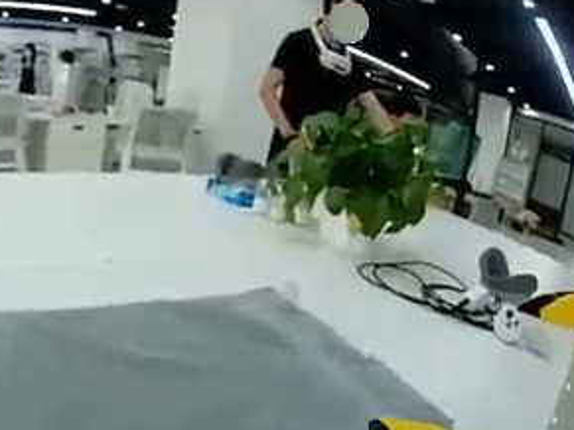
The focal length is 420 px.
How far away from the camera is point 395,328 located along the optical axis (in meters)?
0.602

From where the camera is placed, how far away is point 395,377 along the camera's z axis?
18.52 inches

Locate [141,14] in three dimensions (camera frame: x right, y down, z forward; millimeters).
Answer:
(-2094, -3199, 5778)

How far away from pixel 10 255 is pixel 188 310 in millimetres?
279

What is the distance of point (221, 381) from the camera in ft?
1.254

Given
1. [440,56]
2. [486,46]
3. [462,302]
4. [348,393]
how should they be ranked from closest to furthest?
[348,393] < [462,302] < [440,56] < [486,46]

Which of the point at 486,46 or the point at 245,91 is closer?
the point at 245,91

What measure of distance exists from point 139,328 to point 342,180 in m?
0.533

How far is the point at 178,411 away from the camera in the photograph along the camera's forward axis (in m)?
0.324

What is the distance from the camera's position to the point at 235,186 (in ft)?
3.561

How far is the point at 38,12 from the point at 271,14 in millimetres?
4070

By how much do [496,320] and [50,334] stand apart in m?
0.707

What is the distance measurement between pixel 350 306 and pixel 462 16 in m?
5.028

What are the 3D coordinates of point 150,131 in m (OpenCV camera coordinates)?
(-0.970, -0.621, 2.897)

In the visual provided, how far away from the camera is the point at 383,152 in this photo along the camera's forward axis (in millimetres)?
814

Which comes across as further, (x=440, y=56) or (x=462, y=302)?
(x=440, y=56)

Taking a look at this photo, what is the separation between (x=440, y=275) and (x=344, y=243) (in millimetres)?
245

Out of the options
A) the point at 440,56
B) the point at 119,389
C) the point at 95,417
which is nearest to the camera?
the point at 95,417

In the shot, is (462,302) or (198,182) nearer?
(462,302)

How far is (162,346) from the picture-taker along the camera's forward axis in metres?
0.411

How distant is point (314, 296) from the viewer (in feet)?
2.109

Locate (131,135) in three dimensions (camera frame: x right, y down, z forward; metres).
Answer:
(-1.056, -0.565, 2.718)

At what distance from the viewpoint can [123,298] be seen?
1.596 ft
